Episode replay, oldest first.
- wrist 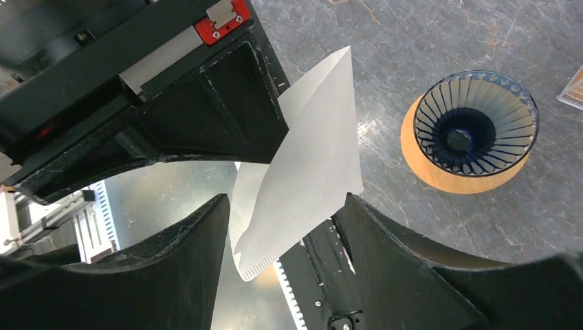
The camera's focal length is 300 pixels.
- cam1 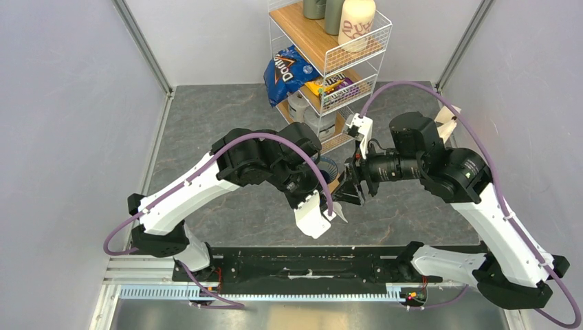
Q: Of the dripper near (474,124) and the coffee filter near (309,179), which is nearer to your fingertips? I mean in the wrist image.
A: The coffee filter
